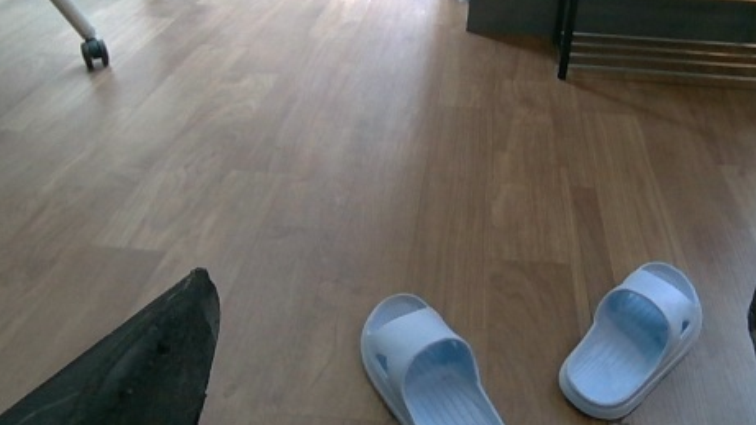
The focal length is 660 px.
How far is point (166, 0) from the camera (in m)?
1.68
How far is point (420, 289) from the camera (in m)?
0.78
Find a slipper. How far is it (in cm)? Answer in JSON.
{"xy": [422, 368], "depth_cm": 65.2}
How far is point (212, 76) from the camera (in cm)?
128.8
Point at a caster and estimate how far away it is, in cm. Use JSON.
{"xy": [94, 48], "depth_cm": 132.4}
